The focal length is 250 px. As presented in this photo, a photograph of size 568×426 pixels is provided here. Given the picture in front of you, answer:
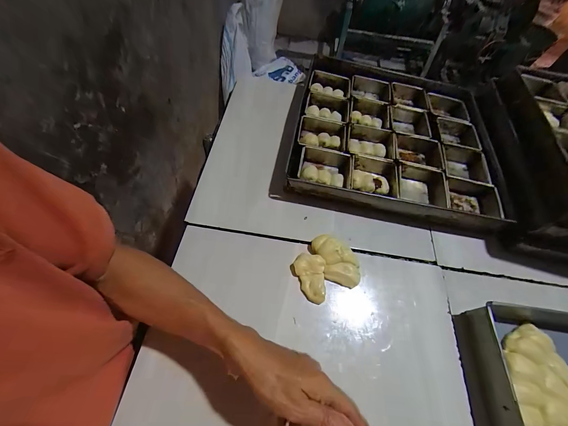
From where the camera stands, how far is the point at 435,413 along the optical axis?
1.337ft

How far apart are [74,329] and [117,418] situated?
0.163 metres

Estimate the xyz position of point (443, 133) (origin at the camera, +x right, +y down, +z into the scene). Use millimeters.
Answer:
(446, -221, 688)

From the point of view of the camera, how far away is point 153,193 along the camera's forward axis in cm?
101.6

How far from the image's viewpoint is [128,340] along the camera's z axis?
0.343 metres

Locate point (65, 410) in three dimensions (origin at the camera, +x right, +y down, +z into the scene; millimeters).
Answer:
(-216, 196, 245)

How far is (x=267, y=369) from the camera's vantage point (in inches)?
10.19

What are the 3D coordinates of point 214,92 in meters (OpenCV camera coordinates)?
(-0.405, -0.699, 1.435)

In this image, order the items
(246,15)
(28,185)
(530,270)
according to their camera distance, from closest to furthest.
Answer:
(28,185), (530,270), (246,15)

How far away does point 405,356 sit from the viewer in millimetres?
447

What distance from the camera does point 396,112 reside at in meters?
0.672

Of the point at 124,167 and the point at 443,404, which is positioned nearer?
the point at 443,404

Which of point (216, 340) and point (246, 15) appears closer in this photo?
point (216, 340)

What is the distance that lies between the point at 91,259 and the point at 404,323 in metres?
0.505

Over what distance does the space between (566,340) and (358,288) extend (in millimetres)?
354

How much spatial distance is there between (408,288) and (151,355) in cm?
44.7

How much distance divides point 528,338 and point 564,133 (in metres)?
0.422

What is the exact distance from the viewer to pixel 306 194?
1.733ft

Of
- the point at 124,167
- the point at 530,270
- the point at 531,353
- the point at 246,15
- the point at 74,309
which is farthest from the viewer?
the point at 246,15

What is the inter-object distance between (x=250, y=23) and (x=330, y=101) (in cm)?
127.9

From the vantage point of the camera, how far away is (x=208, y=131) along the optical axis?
1472mm

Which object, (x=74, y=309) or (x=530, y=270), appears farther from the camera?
(x=530, y=270)

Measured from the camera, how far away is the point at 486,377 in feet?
1.276
